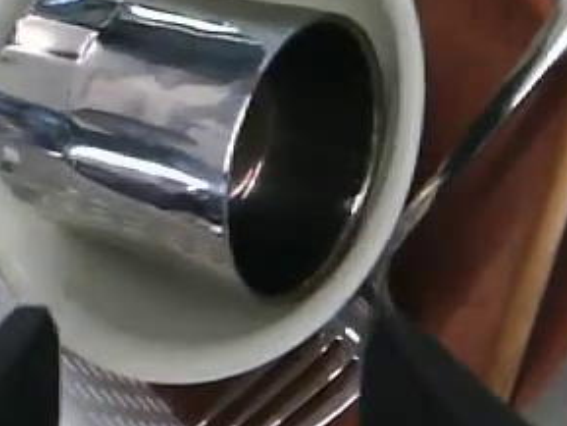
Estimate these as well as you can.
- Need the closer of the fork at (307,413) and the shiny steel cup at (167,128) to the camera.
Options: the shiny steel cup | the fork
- the shiny steel cup
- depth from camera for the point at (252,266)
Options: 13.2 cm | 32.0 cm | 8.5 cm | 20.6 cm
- 20.6 cm
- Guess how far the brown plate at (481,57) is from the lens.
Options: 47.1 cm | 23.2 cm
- 23.2 cm
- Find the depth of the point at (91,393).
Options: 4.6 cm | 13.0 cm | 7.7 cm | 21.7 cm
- 21.7 cm
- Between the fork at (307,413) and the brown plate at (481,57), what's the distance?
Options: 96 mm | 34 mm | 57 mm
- 96 mm
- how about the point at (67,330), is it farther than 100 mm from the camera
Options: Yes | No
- Yes
